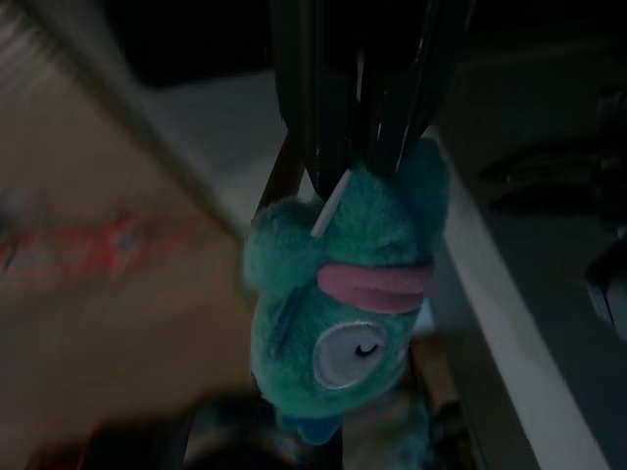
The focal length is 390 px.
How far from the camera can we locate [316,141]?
0.077 metres

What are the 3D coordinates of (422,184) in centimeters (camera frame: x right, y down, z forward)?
(2.7, -1.5, 9.8)

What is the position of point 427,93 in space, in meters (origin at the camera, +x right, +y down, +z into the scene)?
(0.020, -0.026, 0.068)

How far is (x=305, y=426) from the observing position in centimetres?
14.1

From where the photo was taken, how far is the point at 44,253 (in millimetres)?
176

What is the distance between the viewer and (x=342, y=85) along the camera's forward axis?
0.066 m

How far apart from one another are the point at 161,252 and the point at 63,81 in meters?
0.086

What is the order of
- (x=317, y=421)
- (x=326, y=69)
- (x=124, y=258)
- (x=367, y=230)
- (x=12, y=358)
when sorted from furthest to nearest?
(x=12, y=358) → (x=124, y=258) → (x=317, y=421) → (x=367, y=230) → (x=326, y=69)

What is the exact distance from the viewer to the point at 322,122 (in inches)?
2.84

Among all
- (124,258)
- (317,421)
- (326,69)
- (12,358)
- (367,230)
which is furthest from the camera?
(12,358)

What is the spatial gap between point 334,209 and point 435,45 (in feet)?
0.134

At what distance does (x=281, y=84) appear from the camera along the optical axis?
0.071 m

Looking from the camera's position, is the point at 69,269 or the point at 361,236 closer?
the point at 361,236

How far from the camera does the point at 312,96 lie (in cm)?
6.7

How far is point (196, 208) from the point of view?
0.550 feet

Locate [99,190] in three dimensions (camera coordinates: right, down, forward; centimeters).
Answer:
(-8.6, -2.1, 15.4)

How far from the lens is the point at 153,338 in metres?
0.250

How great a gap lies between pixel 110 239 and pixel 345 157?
13.5 centimetres

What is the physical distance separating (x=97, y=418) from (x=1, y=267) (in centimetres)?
23.1

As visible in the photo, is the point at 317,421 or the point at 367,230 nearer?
the point at 367,230

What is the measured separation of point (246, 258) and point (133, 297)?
5.46 inches

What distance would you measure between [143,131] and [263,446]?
0.837ft
